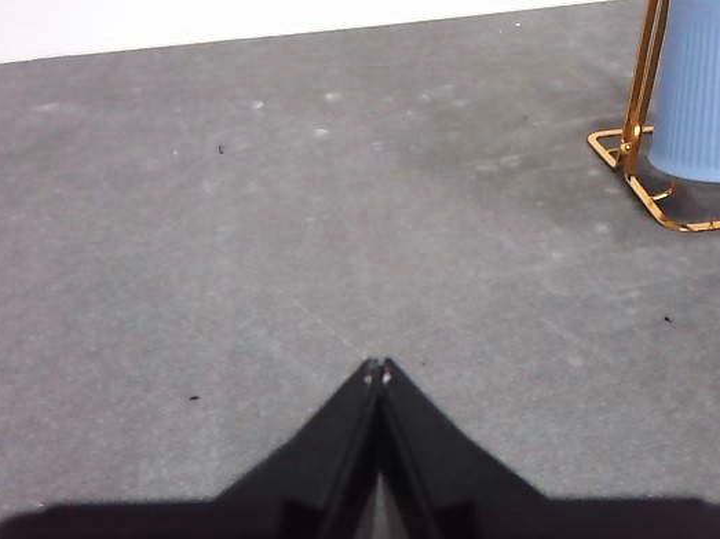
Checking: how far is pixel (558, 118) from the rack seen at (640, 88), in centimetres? 10.4 cm.
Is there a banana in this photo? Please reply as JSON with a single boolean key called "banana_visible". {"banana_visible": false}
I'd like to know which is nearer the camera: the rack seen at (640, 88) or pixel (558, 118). The rack seen at (640, 88).
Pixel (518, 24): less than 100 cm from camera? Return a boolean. True
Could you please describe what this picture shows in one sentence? A dark gripper points out over a mostly bare, speckled grey surface, with a ribbed light-blue object and a gold-coloured wire frame partly visible at the upper right.
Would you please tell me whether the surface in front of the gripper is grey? Yes, it's grey.
